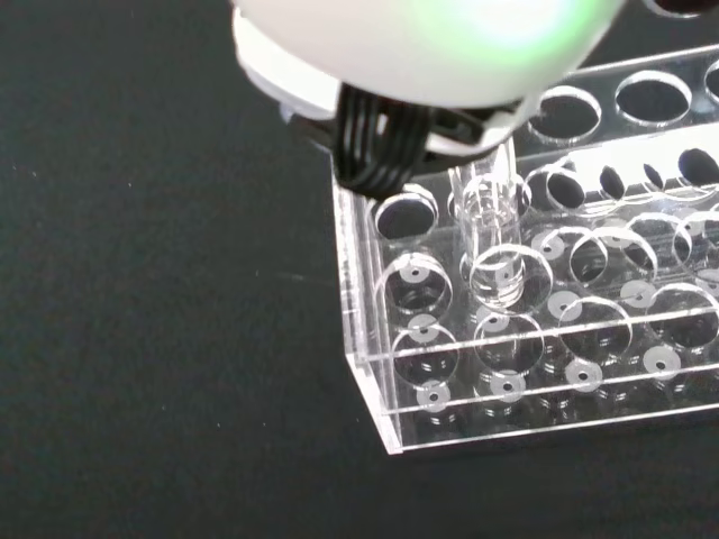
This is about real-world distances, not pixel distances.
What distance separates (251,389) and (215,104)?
0.500ft

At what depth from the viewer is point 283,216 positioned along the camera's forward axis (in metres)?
0.29

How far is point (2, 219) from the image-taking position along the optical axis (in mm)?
313

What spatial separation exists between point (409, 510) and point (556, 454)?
5.0 cm

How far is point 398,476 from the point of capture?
0.22m

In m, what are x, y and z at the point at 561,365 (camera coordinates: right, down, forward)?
(0.066, 0.032, 0.231)

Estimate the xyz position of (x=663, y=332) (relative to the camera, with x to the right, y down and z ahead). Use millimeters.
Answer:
(101, 21, 232)

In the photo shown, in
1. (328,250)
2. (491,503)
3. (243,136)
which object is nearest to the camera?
(491,503)

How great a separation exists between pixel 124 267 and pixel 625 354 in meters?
0.20

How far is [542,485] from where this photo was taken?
21.6cm

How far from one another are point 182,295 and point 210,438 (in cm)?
6.3

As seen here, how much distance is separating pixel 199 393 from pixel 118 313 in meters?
0.05

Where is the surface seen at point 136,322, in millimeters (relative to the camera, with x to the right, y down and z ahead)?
(-89, 21, 272)

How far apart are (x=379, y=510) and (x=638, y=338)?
103mm

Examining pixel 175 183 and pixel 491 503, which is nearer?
pixel 491 503

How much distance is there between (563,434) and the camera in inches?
8.81

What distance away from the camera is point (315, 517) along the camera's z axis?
0.727 feet

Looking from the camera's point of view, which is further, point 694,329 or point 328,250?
point 328,250

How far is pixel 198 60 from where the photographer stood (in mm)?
352

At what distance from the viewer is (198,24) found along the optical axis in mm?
368

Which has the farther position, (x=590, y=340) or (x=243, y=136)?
(x=243, y=136)

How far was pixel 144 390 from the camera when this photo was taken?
0.838 ft

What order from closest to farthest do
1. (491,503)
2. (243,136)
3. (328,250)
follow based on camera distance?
(491,503) → (328,250) → (243,136)
